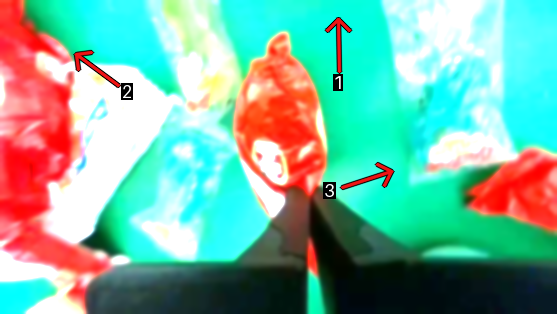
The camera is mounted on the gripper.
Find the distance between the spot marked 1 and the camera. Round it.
4 inches.
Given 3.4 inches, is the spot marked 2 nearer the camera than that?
No.
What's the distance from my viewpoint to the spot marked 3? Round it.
5 inches.
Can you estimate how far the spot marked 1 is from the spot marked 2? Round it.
4 inches.
